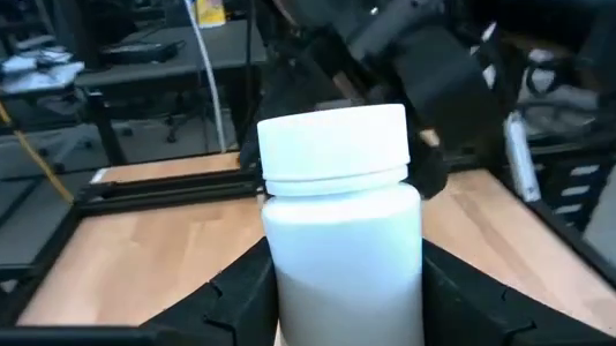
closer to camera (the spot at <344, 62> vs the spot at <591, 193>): The spot at <344, 62>.
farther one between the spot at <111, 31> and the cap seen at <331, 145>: The spot at <111, 31>.
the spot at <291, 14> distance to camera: 191 mm.
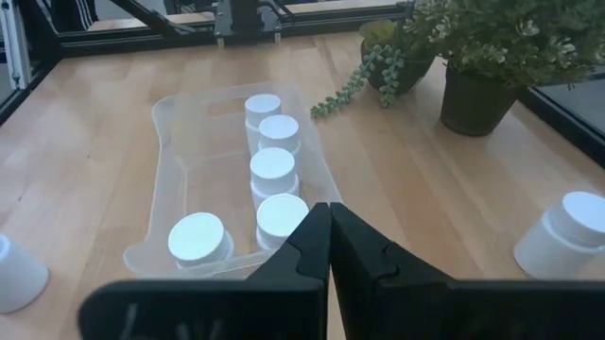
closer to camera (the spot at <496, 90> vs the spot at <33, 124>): The spot at <496, 90>.
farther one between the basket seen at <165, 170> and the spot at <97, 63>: The spot at <97, 63>.
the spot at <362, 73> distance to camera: 418 mm.
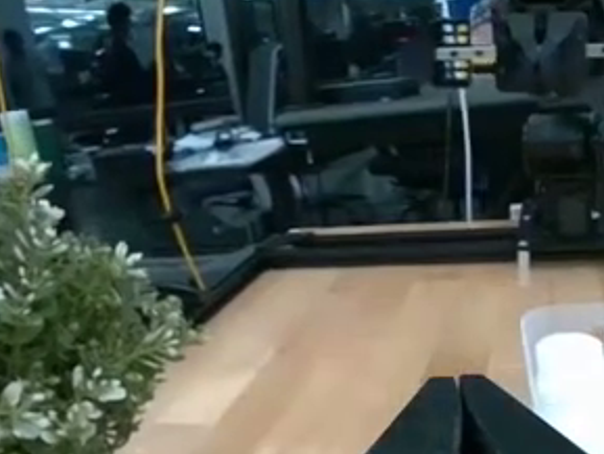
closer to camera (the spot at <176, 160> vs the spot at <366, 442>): The spot at <366, 442>.
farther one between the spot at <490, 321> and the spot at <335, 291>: The spot at <335, 291>.
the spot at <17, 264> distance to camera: 265 mm.
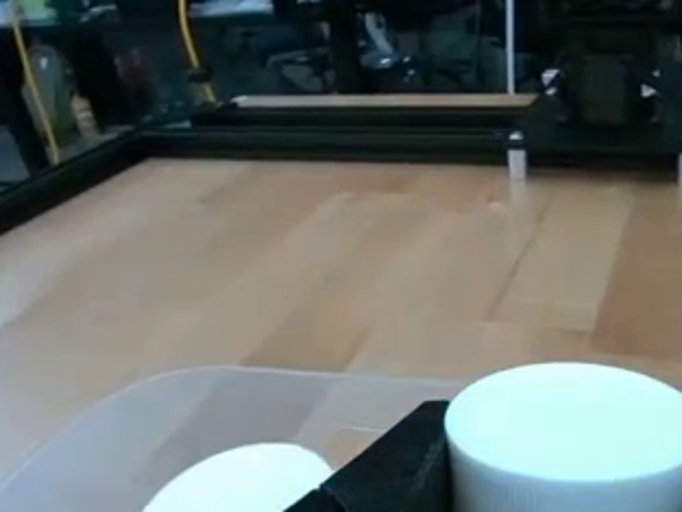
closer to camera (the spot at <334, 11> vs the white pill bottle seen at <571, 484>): The white pill bottle seen at <571, 484>.
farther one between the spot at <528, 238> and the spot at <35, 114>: The spot at <35, 114>.
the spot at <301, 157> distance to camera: 545 mm.
